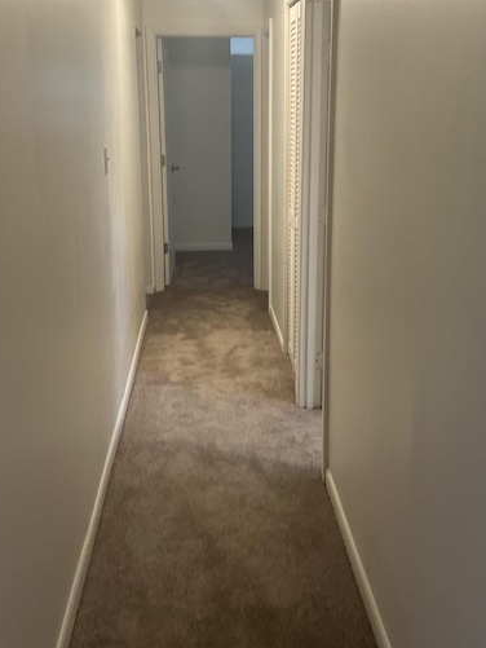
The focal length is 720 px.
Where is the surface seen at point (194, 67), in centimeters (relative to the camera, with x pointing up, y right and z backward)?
(244, -46, -676)

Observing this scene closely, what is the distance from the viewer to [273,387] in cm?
413

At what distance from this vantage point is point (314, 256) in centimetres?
366

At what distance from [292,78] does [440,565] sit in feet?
9.62

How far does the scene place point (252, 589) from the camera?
250 centimetres

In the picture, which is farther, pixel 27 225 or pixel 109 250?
pixel 109 250

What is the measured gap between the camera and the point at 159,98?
5552mm

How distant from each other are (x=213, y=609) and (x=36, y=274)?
4.13 feet

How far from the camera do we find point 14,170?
161cm

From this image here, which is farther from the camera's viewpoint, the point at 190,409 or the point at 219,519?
the point at 190,409

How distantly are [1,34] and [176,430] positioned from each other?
240cm

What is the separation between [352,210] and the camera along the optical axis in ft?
8.08

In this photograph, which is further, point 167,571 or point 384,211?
point 167,571

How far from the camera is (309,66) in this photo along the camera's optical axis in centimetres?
339

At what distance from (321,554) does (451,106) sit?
1.78 metres

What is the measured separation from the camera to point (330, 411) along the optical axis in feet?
9.93

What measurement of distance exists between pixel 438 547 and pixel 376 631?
2.48ft

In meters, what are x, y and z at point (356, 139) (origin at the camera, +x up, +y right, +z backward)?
(0.61, 0.38, -2.36)

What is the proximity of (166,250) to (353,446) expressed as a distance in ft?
12.4

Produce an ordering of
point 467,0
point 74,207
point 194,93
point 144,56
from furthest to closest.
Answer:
point 194,93, point 144,56, point 74,207, point 467,0

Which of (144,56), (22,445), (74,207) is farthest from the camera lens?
(144,56)

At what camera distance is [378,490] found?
7.24 ft

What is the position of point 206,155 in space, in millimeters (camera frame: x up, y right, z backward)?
(1676, -365, -7119)
